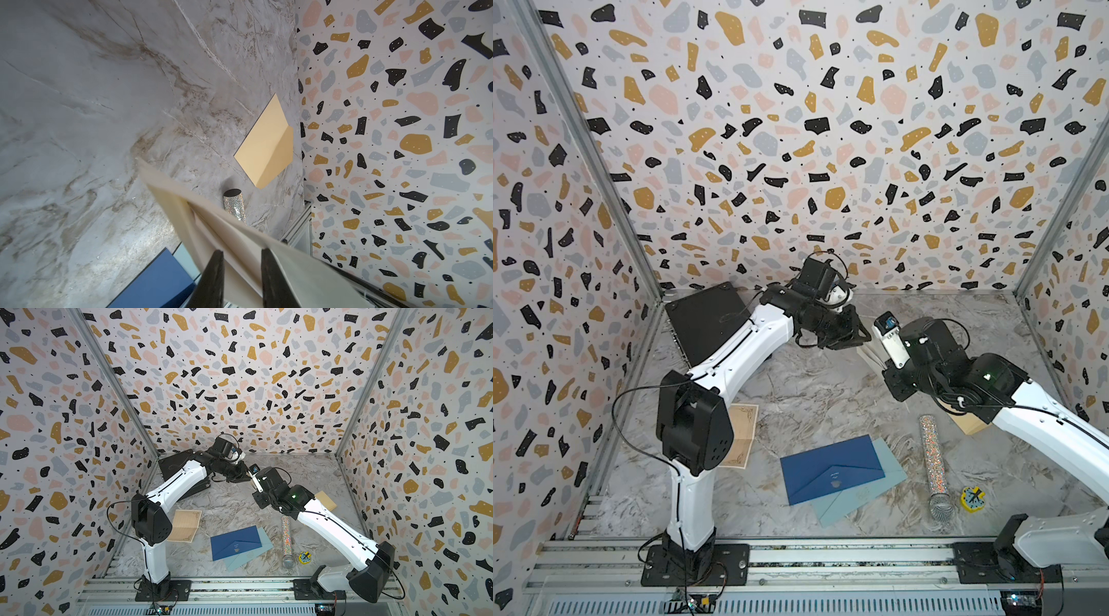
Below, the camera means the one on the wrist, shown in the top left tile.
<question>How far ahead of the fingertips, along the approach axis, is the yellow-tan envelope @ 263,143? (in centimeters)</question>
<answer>about 35.9 cm</answer>
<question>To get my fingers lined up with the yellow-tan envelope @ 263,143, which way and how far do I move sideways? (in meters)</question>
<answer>0.054 m right</answer>
